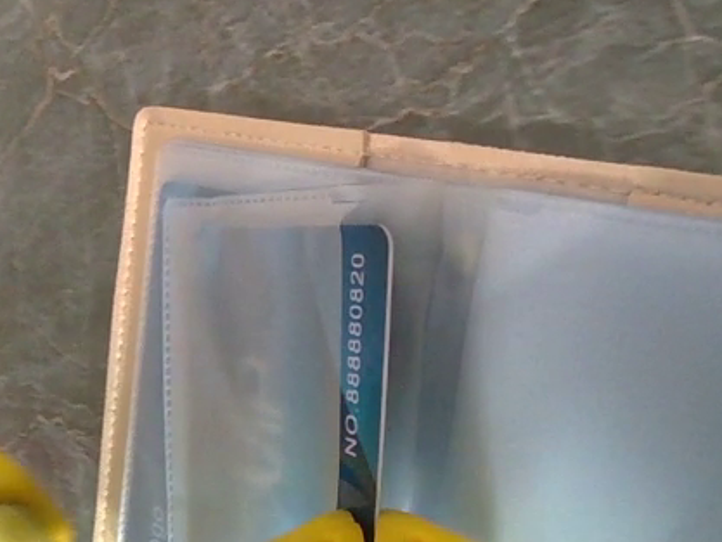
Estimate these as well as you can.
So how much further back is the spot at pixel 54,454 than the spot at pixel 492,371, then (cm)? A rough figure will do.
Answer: 7
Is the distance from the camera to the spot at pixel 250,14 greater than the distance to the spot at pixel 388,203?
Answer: yes
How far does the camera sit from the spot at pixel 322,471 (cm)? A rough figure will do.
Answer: 11
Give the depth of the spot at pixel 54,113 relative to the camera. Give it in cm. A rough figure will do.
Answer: 18
